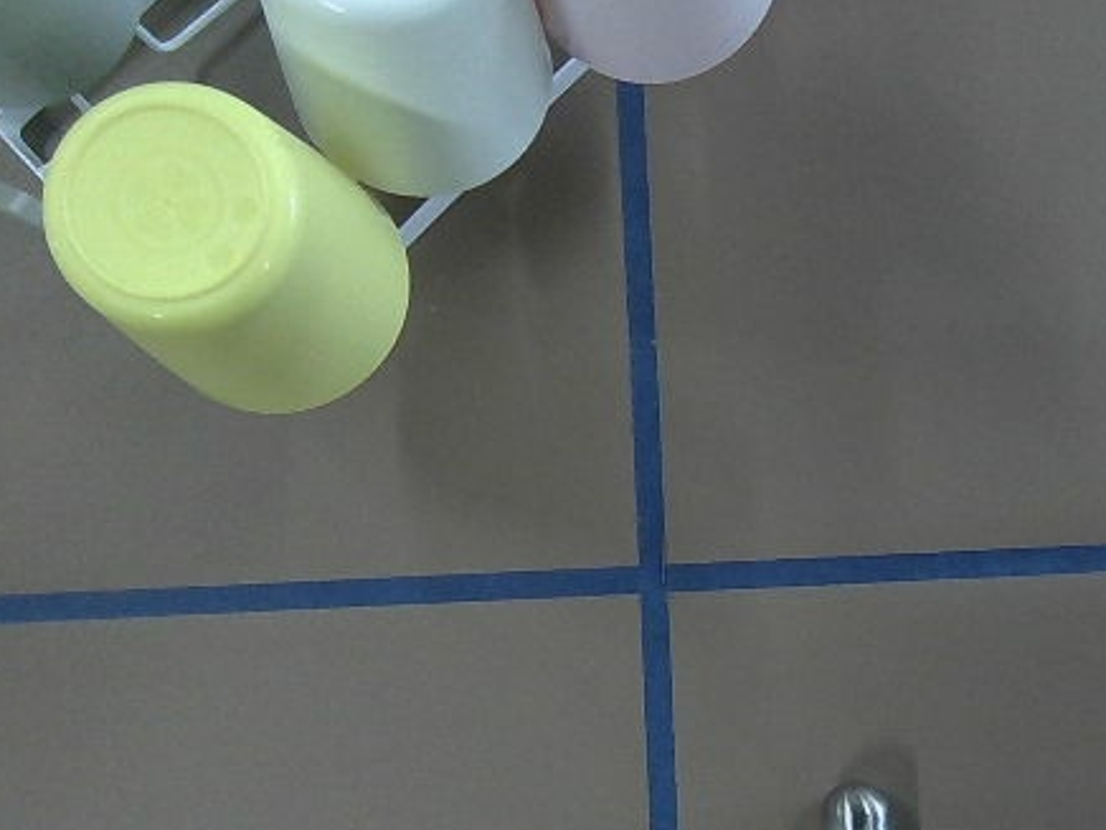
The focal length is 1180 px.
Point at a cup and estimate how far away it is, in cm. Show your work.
Position in the image: (244, 262)
Endpoints: (75, 127), (374, 367)
Size in pixels = √((374 − 75)² + (367 − 127)²) = 383 px
Physical size ≈ 9.3 cm
Depth = focal length × physical size ÷ size in pixels = 1180 × 9.3 ÷ 383 = 28.7 cm
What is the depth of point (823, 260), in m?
0.416
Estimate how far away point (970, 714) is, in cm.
41.3
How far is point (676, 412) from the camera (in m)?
0.415
